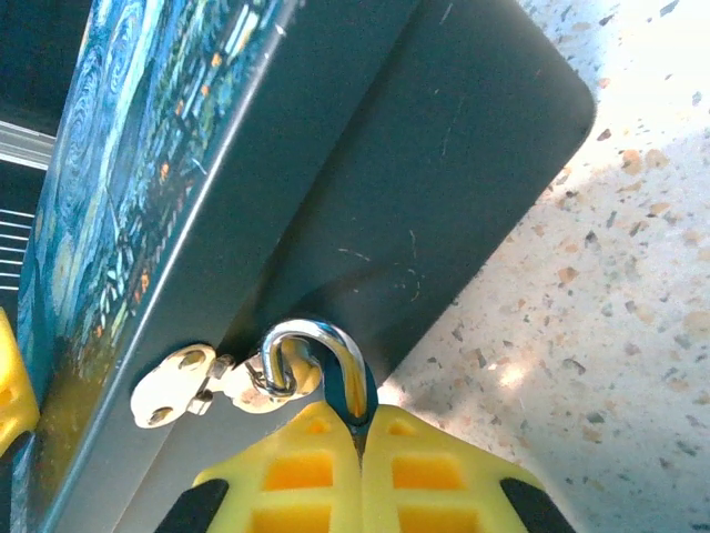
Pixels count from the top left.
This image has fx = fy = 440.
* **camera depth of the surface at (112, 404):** 3.0 inches
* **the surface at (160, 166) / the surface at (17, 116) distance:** 28.6 inches
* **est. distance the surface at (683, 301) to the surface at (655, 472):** 1.2 inches
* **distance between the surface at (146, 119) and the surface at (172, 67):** 0.5 inches
